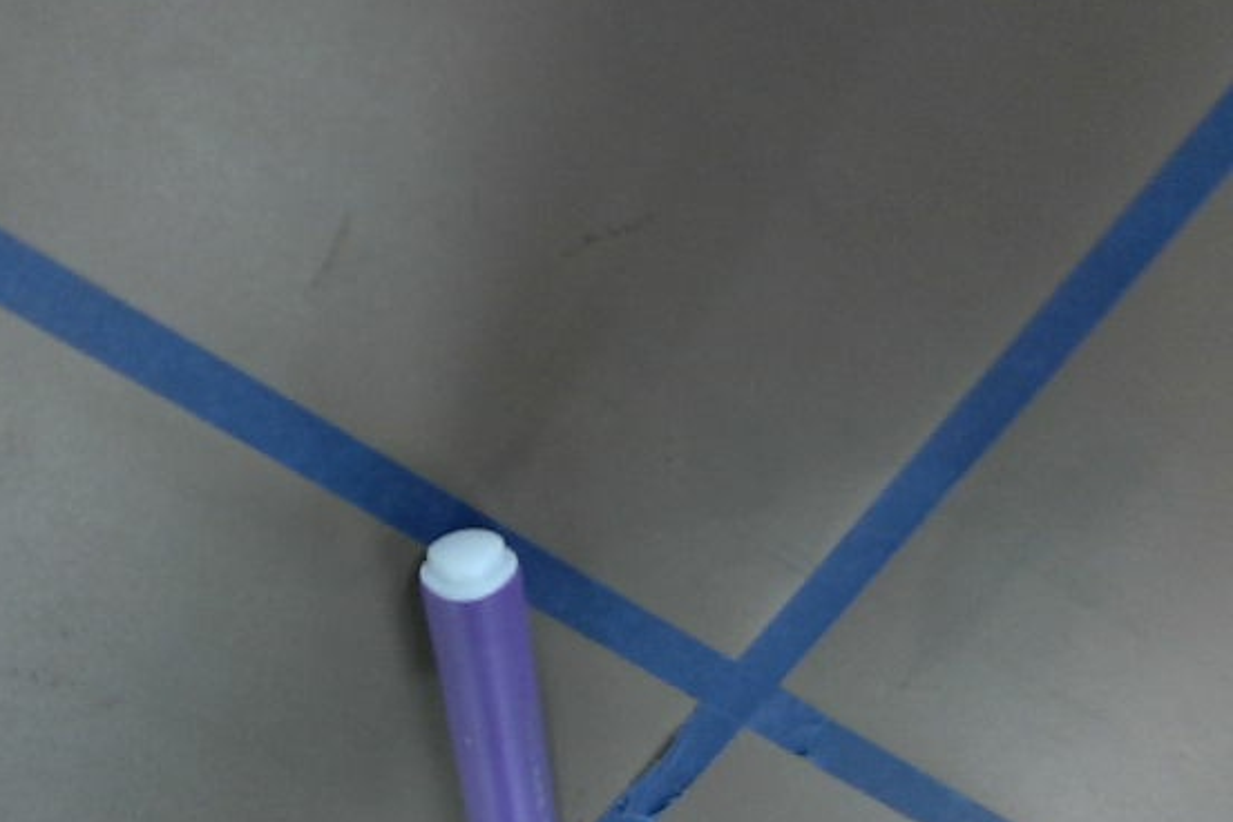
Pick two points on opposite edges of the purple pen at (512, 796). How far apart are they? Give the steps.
Real span ≈ 1.6 cm
Edges: (466, 805), (551, 790)
Span in the image = √((551 - 466)² + (805 - 790)²) = 86 px
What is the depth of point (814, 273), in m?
0.156
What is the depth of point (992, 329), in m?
0.163
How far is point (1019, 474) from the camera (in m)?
0.175
